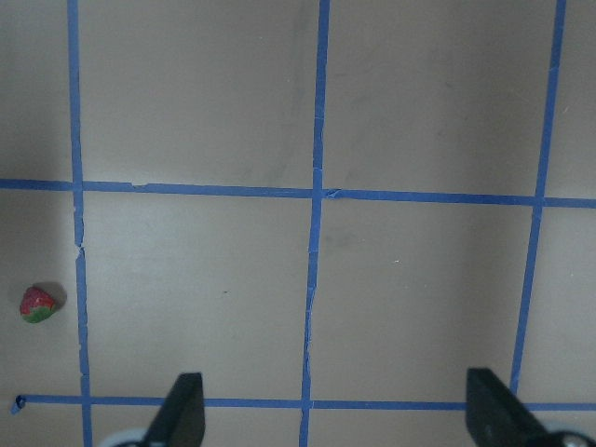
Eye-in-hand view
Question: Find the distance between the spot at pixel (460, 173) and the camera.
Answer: Around 45.2 cm.

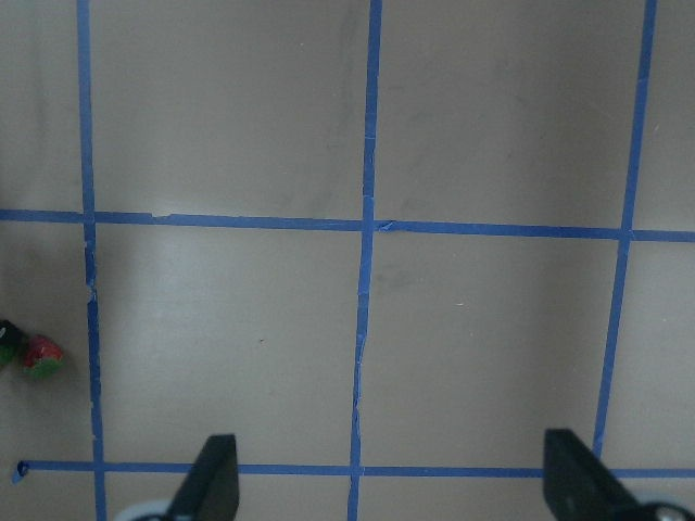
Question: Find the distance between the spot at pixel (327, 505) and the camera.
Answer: Around 49.3 cm.

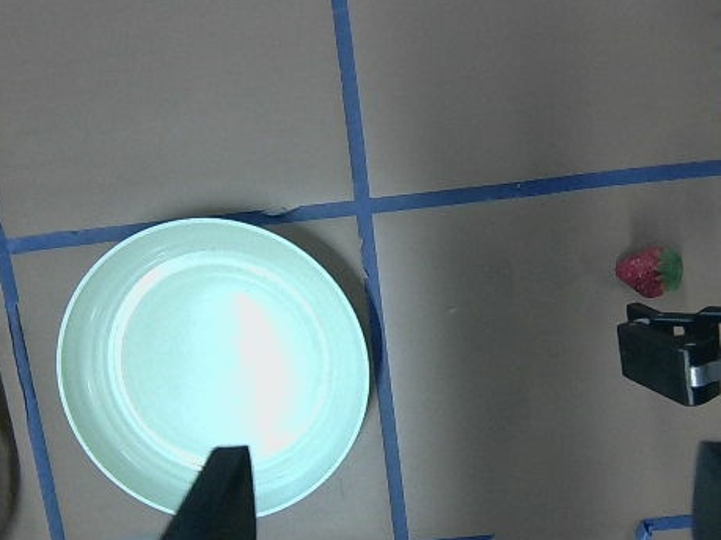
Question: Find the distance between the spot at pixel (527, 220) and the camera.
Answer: Around 46.0 cm.

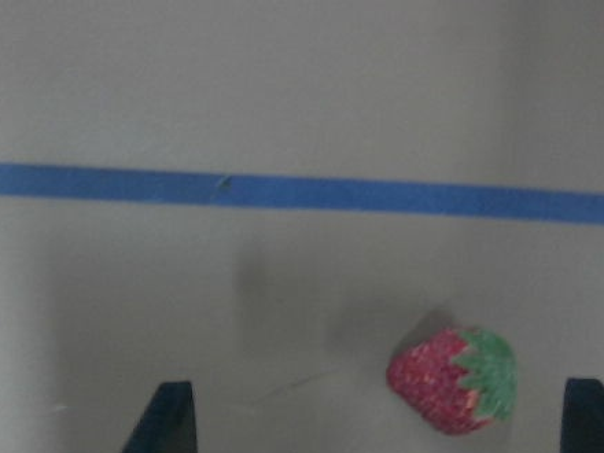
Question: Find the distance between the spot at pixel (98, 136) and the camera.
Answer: Around 19.6 cm.

